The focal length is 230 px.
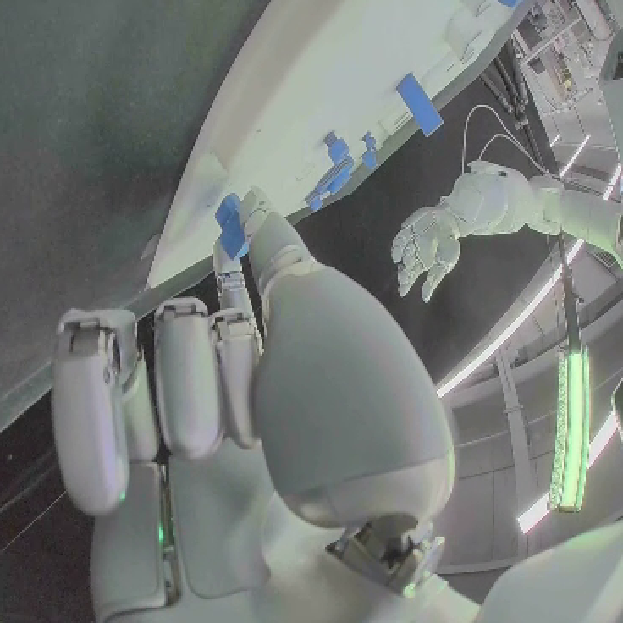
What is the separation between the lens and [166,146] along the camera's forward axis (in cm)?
6.3

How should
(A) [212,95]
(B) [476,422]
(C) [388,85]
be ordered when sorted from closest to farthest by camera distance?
(A) [212,95] < (C) [388,85] < (B) [476,422]

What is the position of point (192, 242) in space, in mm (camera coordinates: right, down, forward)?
(-86, -39, 148)

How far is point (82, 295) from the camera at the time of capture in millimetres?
84

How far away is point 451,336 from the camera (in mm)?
1243

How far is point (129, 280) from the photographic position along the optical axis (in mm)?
120

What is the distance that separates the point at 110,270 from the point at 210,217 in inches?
2.71

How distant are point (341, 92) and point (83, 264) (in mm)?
139

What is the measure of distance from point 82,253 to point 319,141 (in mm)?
141

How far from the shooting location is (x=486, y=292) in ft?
3.694

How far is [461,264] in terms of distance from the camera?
1091 mm

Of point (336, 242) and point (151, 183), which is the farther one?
point (336, 242)

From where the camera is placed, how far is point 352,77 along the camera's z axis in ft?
0.268

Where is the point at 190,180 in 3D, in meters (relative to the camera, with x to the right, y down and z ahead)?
(-0.054, -0.047, 0.086)

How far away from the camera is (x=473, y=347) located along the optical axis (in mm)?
1254

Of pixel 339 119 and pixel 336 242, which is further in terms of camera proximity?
pixel 336 242

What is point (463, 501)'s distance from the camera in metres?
2.034

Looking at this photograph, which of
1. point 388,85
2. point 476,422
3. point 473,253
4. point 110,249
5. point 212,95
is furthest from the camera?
point 476,422

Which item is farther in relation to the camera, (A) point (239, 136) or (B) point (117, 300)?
(B) point (117, 300)

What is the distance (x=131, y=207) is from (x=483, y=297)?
152.1cm

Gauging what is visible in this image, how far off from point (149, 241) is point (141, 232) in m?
0.015

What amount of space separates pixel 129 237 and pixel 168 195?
0.089ft

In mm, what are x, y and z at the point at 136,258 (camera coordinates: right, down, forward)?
(-102, -24, 107)
